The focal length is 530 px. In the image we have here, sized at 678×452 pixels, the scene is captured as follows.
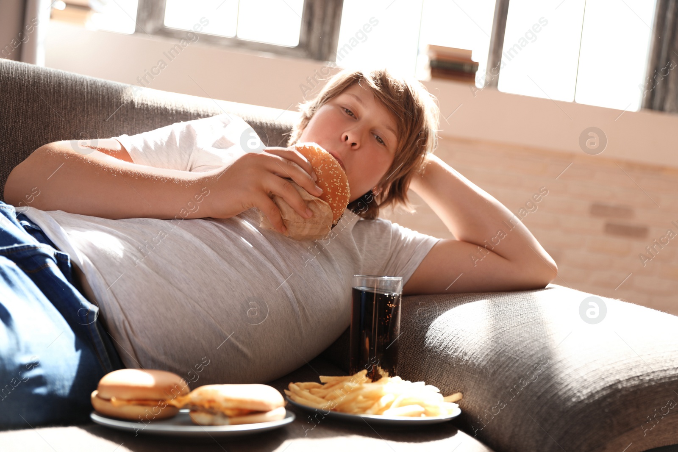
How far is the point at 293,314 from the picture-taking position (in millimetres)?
1095

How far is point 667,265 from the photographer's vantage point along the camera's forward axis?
310 centimetres

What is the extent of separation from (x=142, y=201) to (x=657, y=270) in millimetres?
3029

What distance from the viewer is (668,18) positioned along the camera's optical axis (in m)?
3.28

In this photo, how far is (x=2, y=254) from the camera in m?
0.86

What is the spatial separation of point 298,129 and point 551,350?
91 cm

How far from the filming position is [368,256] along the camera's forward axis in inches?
54.3

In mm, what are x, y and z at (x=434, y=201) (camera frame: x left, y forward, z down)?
(-275, 1521, -72)

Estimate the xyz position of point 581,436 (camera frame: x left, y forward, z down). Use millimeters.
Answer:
(-354, 775, 308)

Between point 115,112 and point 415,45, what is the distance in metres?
2.15

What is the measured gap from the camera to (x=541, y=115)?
2.92 m

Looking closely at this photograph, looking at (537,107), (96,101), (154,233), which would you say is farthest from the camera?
(537,107)

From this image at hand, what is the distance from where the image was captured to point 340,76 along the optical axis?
144 cm

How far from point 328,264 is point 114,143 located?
579 millimetres

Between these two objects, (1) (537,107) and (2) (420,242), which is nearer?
(2) (420,242)

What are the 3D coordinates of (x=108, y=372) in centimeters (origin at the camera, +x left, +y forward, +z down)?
(37, 86, 24)

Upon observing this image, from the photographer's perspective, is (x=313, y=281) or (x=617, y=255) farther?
(x=617, y=255)

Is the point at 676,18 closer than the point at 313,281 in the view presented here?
No

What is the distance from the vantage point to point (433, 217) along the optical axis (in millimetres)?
2992

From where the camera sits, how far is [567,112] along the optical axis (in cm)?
293

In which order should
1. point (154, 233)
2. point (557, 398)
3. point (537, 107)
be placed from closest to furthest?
1. point (557, 398)
2. point (154, 233)
3. point (537, 107)

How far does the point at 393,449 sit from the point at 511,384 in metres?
0.26

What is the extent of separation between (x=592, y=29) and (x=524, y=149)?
96 centimetres
